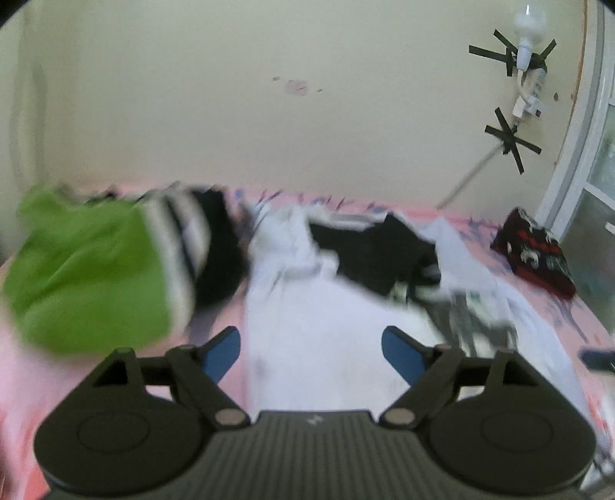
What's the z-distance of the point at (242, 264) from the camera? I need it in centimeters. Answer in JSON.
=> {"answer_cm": 31.6}
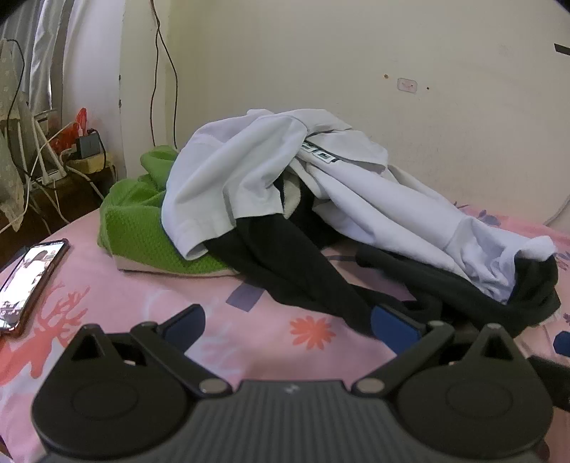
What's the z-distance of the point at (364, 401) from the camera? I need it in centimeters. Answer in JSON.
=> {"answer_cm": 5.3}
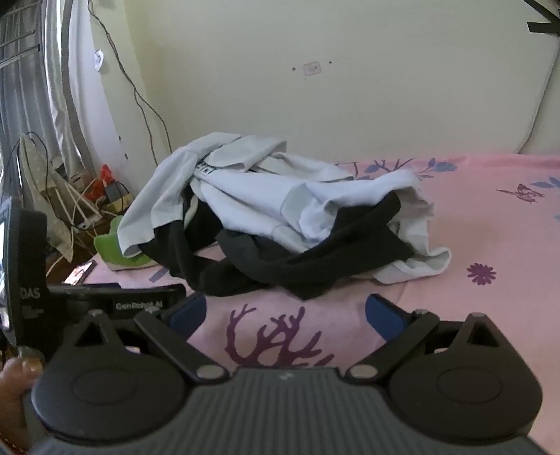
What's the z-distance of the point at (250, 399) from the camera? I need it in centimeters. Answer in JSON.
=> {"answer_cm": 4.6}
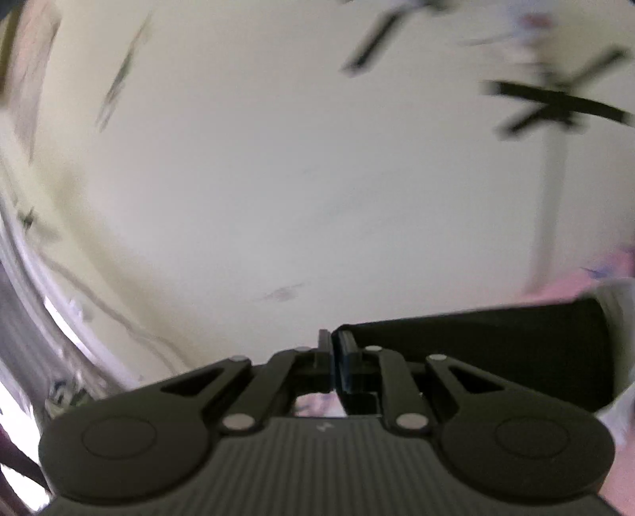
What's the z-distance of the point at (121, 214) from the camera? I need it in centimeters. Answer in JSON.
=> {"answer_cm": 50.8}
